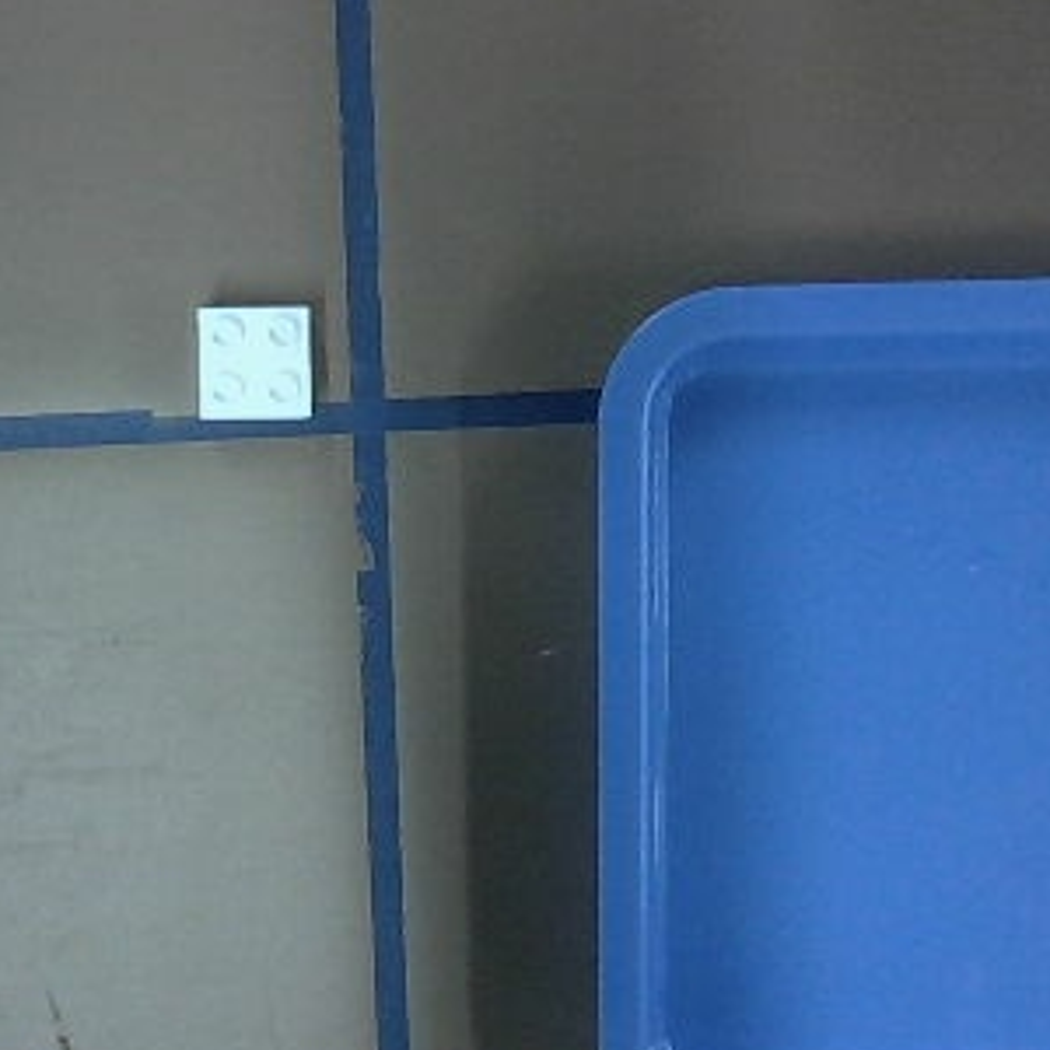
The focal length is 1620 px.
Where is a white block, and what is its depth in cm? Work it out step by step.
Location: (253, 351)
Edge pixels: (253, 309), (253, 418)
Apparent size = 418 - 309 = 109 px
True size ≈ 3.1 cm
Depth = focal length × true size / apparent size = 1620 × 3.1 / 109 = 46.1 cm
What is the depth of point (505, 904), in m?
0.501
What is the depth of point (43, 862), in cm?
50.0
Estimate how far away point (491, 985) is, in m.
0.504
